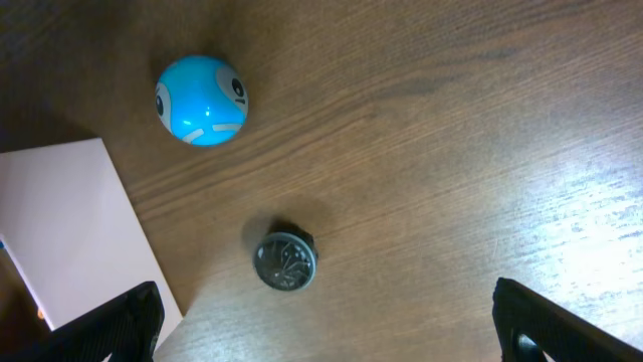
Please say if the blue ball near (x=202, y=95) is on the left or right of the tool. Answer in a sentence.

To center on the blue ball near (x=202, y=95), the arm must translate left.

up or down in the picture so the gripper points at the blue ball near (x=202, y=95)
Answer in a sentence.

Pointing the TCP at the blue ball near (x=202, y=95) means moving it in the image up.

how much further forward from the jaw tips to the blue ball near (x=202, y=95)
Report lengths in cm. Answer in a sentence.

Projected onto the approach axis, the distance from the fingertips to the blue ball near (x=202, y=95) comes to 13.4 centimetres.

